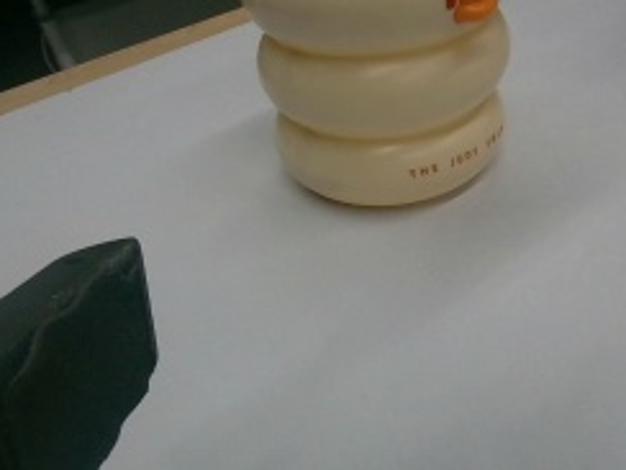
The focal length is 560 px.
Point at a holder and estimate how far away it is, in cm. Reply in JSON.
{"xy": [386, 101], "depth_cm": 19.7}
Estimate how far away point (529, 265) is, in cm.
20.4
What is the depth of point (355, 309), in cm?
19.7
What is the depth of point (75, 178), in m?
0.282
